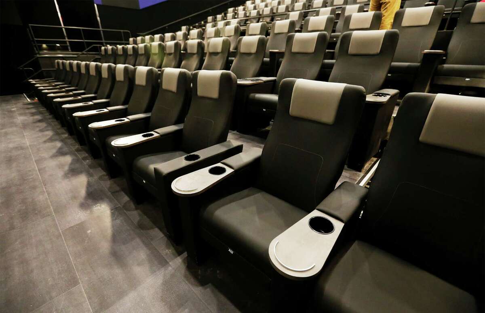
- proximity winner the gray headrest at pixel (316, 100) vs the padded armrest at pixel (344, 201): the padded armrest
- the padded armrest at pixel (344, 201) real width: 0.15 m
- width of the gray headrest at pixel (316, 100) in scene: 0.28 m
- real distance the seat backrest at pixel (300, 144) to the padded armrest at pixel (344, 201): 0.45 m
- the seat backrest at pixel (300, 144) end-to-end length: 0.73 m
